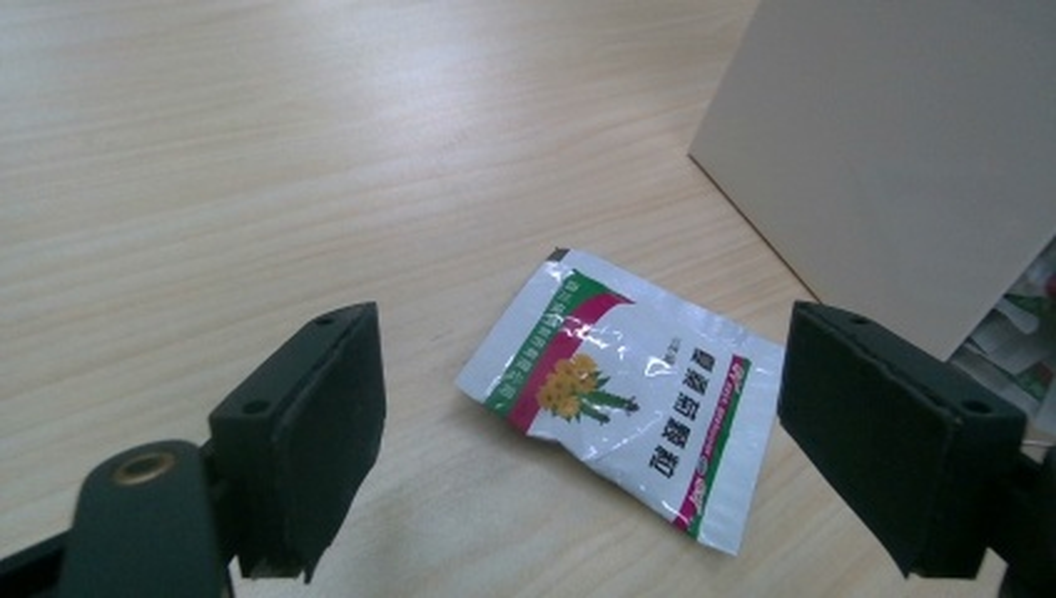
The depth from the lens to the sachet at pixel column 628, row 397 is 15.4 cm.
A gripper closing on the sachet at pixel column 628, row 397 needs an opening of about 8.6 cm.
